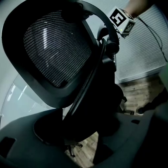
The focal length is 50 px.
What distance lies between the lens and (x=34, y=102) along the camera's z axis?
0.940m

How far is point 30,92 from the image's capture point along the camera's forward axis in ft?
3.064

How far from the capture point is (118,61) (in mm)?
698

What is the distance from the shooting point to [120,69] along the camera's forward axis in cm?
78.2

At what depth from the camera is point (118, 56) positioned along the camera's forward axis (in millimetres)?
635
